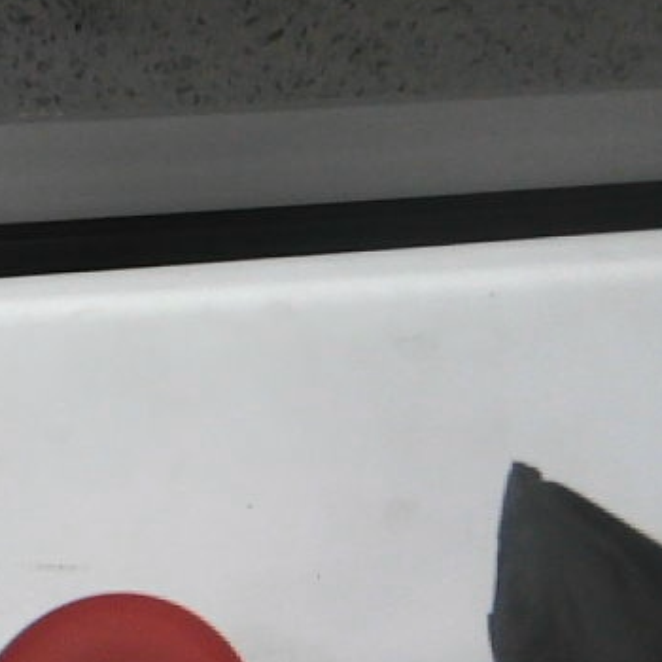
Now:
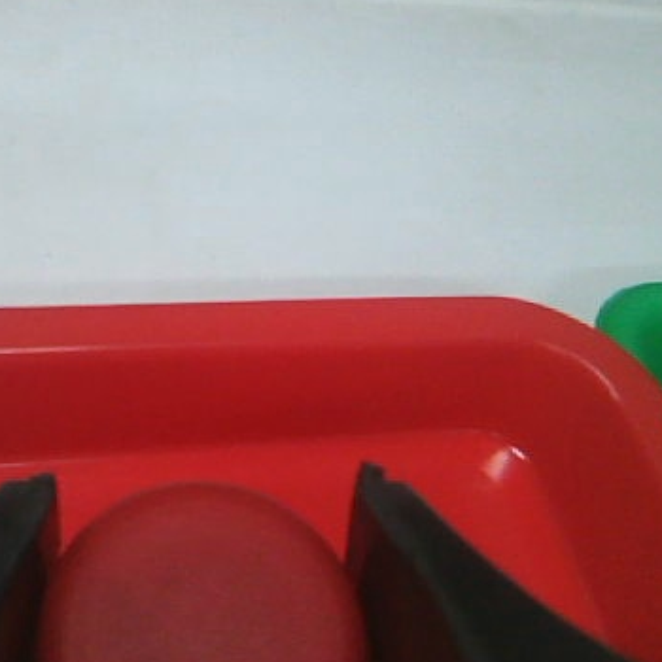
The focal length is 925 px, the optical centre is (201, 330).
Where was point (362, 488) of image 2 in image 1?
on the gripper
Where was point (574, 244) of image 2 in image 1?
out of view
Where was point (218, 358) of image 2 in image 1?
out of view
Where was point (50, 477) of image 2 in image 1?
on the gripper
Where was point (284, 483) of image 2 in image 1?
out of view
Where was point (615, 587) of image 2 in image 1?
out of view
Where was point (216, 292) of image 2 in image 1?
out of view
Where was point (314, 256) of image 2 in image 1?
out of view
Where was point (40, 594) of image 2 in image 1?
on the gripper
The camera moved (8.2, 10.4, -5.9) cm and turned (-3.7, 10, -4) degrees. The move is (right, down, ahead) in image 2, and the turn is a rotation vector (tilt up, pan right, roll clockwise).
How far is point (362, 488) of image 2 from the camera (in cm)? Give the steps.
Match in image 1: it moves with the camera, so can't triangulate
Estimated depth ≈ 11.0 cm
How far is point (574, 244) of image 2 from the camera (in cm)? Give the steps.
Match in image 1: out of view, so can't triangulate
Estimated depth ≈ 30.1 cm
